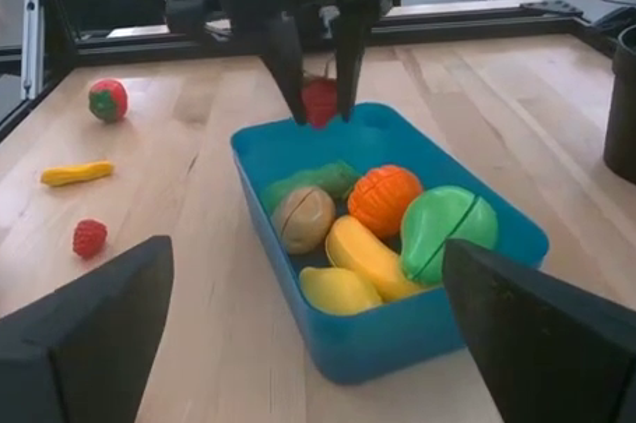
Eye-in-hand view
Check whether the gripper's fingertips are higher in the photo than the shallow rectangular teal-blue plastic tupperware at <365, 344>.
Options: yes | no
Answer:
yes
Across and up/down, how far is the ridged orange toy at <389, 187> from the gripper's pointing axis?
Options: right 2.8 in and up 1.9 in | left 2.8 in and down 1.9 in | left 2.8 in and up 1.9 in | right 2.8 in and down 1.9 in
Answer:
right 2.8 in and down 1.9 in
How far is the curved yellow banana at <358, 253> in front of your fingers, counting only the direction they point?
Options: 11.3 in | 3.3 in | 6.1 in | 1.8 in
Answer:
6.1 in
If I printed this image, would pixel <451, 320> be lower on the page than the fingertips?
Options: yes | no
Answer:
yes
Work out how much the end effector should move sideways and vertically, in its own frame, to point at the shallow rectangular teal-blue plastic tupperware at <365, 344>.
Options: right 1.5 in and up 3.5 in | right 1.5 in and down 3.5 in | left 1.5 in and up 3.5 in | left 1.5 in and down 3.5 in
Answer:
right 1.5 in and down 3.5 in
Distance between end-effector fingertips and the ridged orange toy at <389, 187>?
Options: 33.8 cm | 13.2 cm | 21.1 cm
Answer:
21.1 cm
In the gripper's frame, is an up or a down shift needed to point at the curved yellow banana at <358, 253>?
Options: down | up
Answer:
down
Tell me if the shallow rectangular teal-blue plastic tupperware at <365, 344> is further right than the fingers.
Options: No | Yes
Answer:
Yes
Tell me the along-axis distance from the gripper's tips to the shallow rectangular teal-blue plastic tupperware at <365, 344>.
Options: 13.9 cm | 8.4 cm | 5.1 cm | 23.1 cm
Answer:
8.4 cm
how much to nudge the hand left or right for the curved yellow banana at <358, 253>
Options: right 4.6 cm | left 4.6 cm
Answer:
right 4.6 cm
